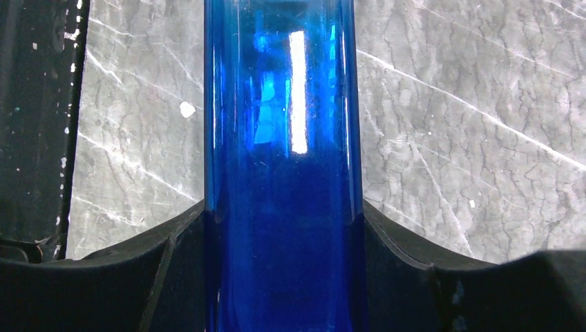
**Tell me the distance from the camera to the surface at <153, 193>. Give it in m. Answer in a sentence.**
That's 0.190 m.

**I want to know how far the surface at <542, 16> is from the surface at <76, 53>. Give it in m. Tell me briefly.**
Looks like 0.287 m.

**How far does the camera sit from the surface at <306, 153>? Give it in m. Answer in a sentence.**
I'd say 0.110 m.

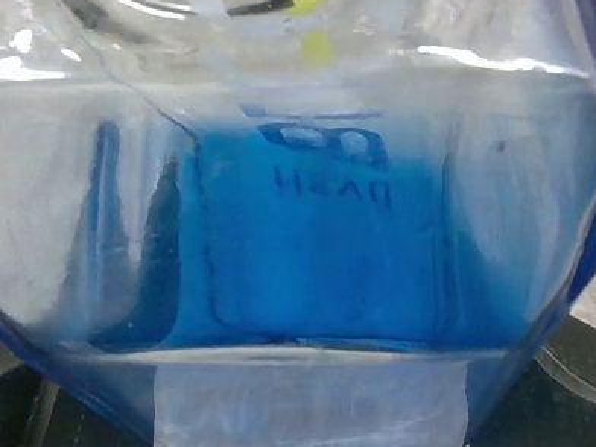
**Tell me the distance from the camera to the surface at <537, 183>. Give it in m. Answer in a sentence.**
That's 0.059 m.

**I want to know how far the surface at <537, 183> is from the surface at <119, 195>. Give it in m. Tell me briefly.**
Looks like 0.039 m.

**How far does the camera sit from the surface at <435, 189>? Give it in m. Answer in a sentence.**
I'd say 0.060 m.

